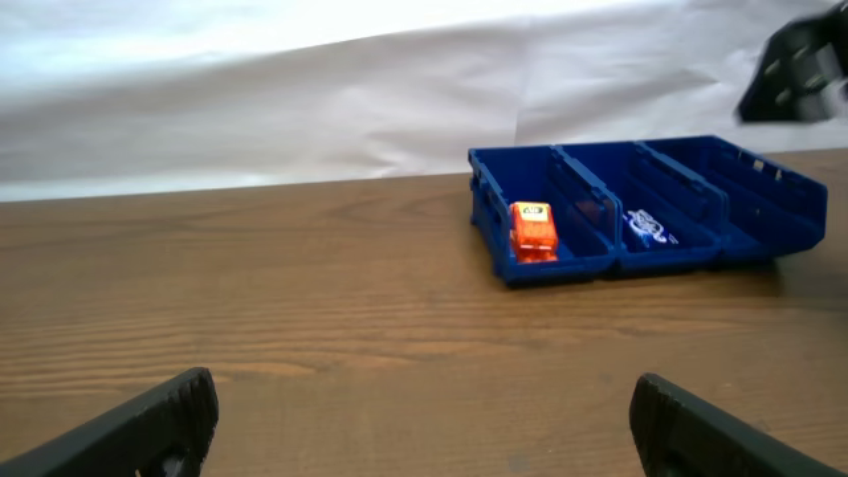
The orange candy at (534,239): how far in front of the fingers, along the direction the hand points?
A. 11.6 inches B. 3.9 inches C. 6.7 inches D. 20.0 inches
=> A. 11.6 inches
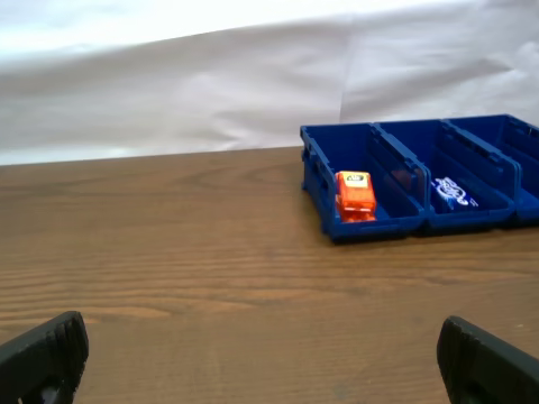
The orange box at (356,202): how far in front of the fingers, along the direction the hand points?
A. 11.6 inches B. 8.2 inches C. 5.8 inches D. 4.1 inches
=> A. 11.6 inches
